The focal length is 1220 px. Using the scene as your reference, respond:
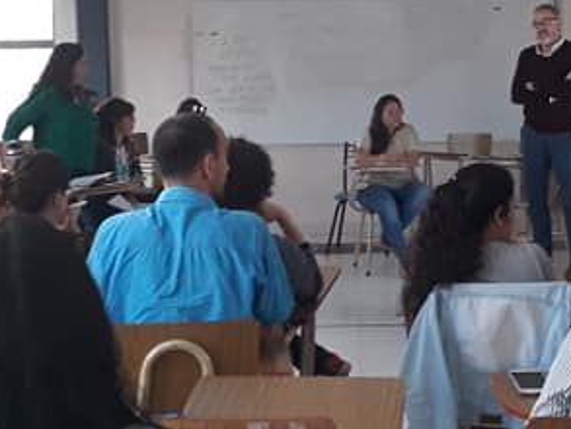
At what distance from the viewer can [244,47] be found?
9924 mm

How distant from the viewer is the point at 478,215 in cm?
326

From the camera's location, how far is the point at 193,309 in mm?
3264

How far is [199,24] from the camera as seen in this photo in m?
9.94

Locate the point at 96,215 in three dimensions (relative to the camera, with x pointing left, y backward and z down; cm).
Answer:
(95, -628, 0)

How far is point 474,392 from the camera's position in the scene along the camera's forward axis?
3.08 m

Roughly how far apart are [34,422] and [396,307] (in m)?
5.63

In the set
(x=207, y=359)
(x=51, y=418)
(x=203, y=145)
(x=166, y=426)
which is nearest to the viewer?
(x=51, y=418)

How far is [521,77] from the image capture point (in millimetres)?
7432

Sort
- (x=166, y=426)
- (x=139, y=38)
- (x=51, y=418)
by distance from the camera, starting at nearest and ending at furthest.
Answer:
(x=51, y=418), (x=166, y=426), (x=139, y=38)

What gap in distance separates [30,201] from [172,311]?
827 millimetres

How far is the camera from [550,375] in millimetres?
2321

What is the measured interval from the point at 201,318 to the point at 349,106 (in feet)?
22.2

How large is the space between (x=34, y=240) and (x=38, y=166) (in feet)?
7.80

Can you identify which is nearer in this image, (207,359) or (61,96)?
(207,359)

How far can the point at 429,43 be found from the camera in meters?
9.77

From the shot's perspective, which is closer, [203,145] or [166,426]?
[166,426]

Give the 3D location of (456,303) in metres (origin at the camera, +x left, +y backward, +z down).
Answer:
(-0.43, -3.07, 0.22)

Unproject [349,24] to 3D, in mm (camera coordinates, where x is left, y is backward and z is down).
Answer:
(-525, -9816, -1549)

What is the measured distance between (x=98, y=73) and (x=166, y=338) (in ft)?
24.0

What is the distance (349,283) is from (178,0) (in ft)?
10.6

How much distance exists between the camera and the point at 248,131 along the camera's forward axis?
10030 mm

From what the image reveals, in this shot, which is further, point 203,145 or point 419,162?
point 419,162
